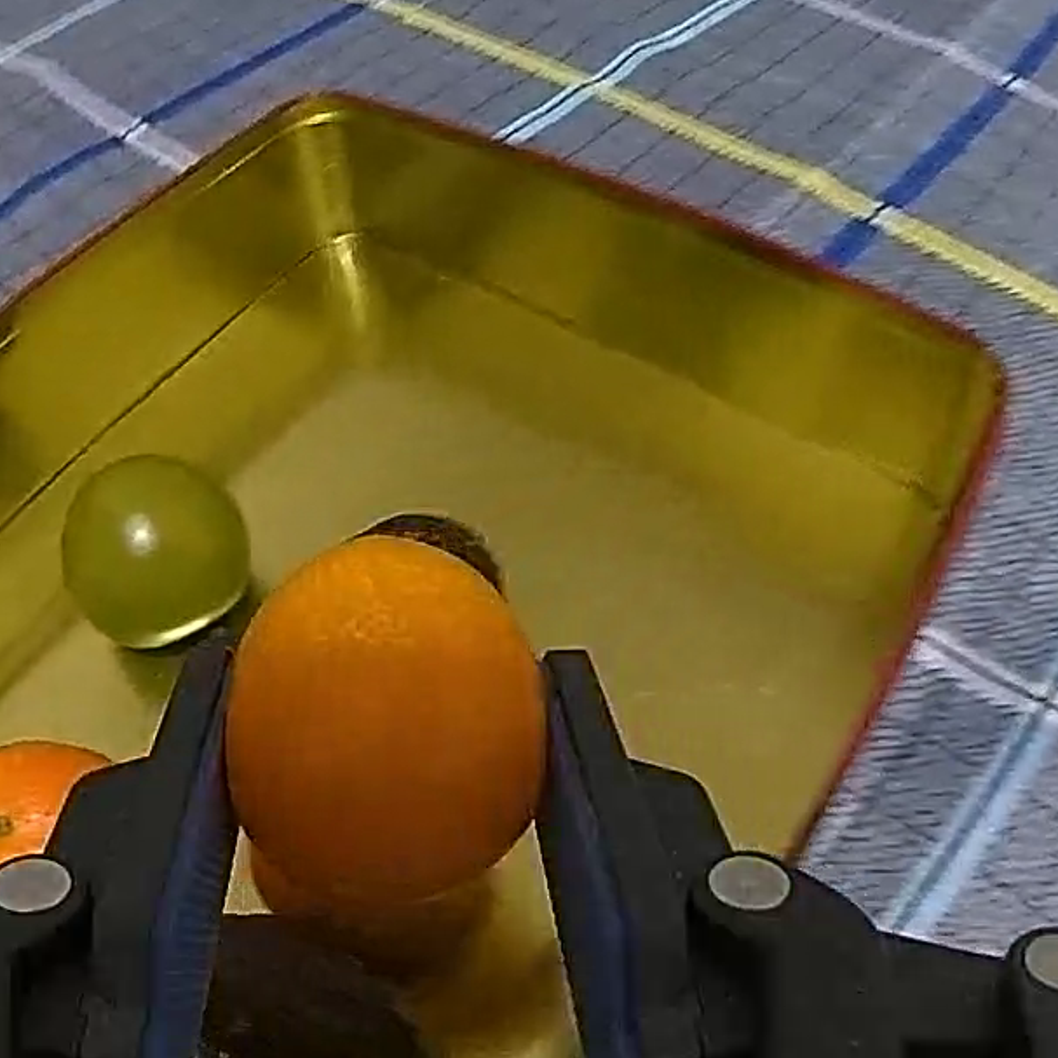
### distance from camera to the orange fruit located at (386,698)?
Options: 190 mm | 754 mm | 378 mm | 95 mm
95 mm

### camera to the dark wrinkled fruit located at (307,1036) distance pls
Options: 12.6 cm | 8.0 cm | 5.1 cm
12.6 cm

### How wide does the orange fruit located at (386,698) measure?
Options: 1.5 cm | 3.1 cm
3.1 cm

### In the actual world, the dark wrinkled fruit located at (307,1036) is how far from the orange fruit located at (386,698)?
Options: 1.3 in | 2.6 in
2.6 in

